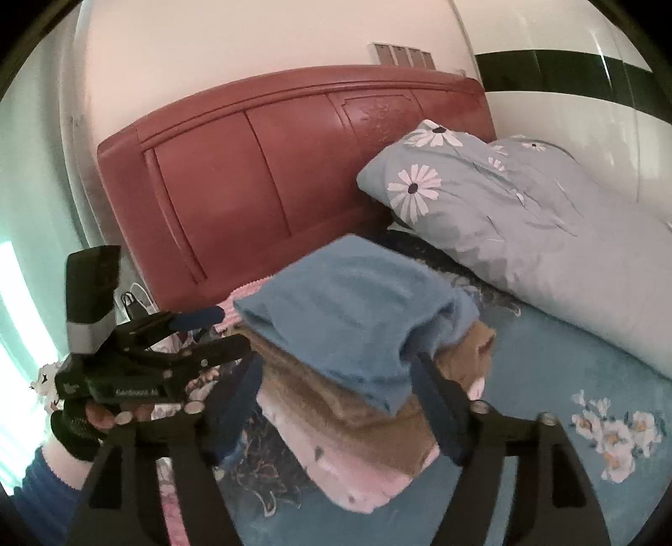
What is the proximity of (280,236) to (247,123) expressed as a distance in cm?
33.4

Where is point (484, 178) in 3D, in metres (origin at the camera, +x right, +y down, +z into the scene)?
(0.407, -0.297, 0.564)

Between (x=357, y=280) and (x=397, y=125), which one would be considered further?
(x=397, y=125)

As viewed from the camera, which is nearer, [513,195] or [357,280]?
[357,280]

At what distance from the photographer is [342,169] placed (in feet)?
2.291

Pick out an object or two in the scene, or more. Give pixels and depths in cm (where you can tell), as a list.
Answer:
- floral bedsheet [558,378]
- grey daisy-print duvet [525,219]: 51.8 cm

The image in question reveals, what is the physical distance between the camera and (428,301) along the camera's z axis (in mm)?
184

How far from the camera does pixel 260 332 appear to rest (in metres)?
0.268

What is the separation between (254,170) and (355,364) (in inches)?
23.10

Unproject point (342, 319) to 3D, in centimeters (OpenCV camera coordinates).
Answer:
(0.7, 2.6, 21.6)

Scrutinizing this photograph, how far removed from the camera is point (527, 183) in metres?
0.579

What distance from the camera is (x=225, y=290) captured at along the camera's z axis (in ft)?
2.176

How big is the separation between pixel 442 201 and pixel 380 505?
588 mm

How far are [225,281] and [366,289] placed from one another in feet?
1.753

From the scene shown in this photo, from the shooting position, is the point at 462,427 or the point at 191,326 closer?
the point at 462,427

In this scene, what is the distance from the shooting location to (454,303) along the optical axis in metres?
0.189

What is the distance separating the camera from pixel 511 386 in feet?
1.009

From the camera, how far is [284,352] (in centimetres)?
25.9
